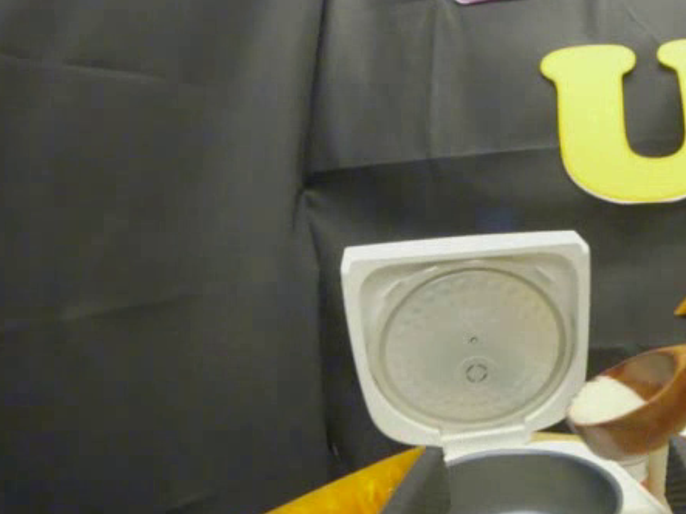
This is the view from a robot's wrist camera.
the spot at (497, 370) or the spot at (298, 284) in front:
the spot at (497, 370)
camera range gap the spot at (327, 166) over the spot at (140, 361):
31.3 cm
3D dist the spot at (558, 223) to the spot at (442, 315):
45.8 cm
